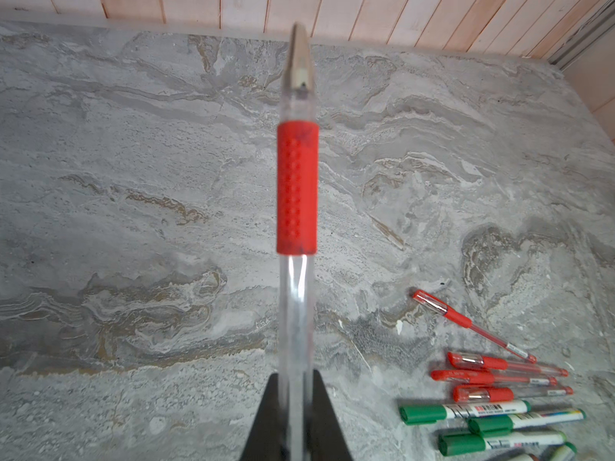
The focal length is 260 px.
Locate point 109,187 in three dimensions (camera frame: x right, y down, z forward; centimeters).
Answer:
(-17.4, -3.5, 21.9)

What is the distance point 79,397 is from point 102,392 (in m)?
0.013

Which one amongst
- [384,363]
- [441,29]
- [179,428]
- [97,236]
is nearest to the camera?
[179,428]

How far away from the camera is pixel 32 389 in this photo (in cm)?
15.8

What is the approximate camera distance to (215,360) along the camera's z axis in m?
0.196

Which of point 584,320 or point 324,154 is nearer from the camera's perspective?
point 324,154

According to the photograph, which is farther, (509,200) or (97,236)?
(509,200)

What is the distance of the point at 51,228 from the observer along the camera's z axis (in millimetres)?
194

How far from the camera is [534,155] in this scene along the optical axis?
1.418 feet

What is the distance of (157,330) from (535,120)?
63.0 centimetres

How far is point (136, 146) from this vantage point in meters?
0.239

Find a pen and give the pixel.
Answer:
[297, 191]

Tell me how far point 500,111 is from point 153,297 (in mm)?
561

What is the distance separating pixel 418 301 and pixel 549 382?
15.9 centimetres

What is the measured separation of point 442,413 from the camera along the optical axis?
0.743 ft

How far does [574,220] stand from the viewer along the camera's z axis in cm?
39.9

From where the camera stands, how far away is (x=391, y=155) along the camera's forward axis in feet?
1.102

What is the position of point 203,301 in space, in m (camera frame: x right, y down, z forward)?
(-0.086, 0.055, 0.208)
